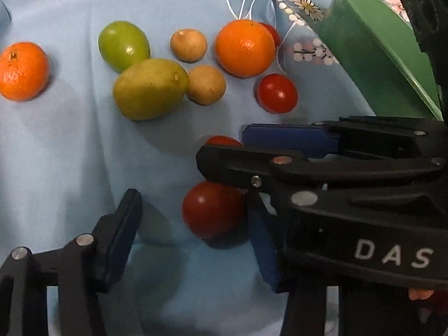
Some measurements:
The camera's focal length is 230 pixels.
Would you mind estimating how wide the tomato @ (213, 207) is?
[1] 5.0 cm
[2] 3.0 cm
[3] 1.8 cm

[2]

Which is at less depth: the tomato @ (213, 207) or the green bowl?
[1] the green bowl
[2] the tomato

[2]

